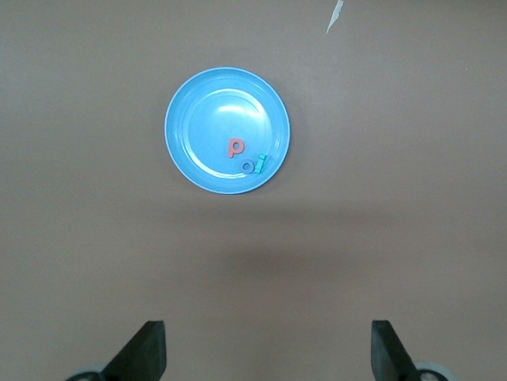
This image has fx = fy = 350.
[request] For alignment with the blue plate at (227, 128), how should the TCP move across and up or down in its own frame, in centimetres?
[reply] Left: 9.4 cm / up: 13.5 cm
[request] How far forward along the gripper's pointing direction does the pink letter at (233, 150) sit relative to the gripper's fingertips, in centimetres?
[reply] 41.9 cm
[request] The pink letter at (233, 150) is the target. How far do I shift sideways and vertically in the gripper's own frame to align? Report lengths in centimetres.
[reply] Left: 8.6 cm / up: 10.0 cm
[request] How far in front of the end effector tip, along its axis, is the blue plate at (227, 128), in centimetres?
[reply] 41.9 cm
